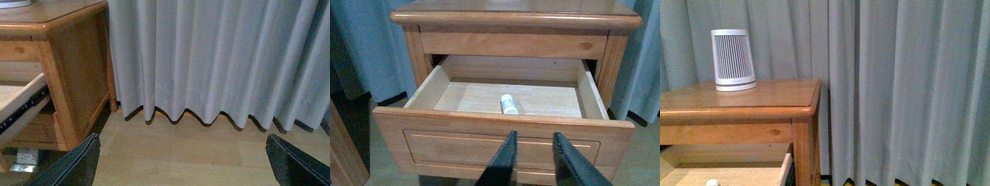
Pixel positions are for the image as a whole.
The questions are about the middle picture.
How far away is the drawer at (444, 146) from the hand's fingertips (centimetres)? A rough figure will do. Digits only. 29
